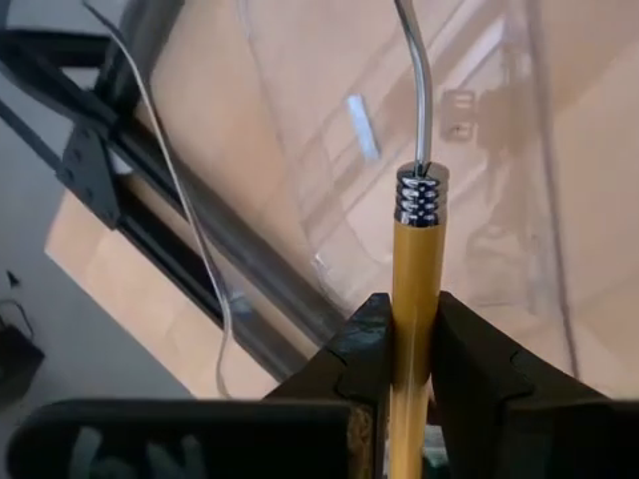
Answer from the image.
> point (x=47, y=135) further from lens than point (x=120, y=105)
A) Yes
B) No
A
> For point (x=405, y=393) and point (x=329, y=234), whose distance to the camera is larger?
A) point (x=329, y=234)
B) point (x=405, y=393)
A
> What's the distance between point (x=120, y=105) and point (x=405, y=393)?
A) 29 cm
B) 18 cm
A
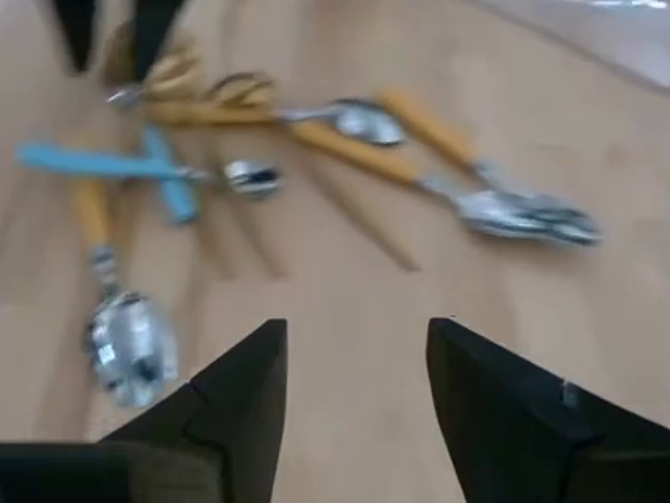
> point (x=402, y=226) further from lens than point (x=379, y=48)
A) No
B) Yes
A
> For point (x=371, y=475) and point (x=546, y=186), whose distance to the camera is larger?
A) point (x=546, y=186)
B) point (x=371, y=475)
A
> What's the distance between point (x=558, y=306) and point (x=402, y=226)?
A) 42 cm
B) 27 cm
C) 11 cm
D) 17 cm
C
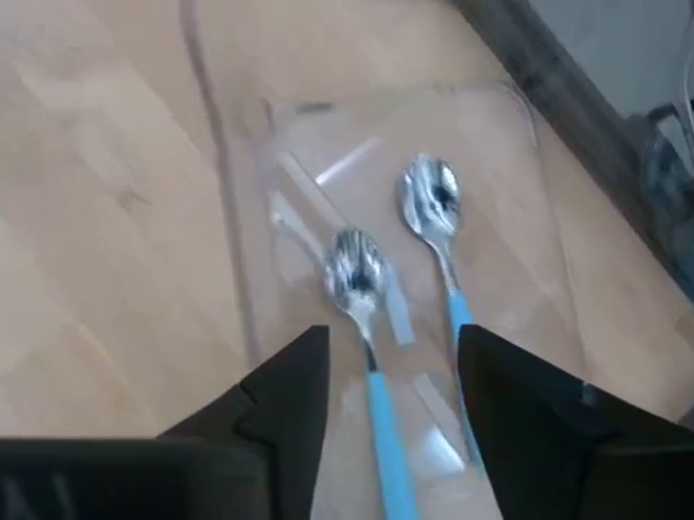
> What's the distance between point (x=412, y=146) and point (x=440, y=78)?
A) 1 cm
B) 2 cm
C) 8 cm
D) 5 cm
D
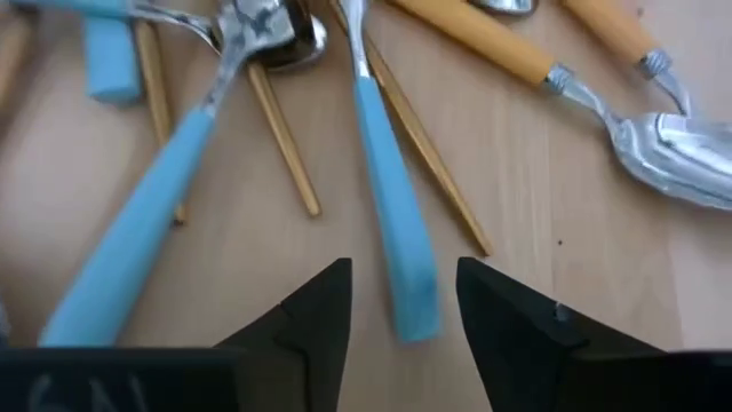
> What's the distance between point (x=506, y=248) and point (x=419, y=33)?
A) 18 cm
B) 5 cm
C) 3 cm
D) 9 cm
D
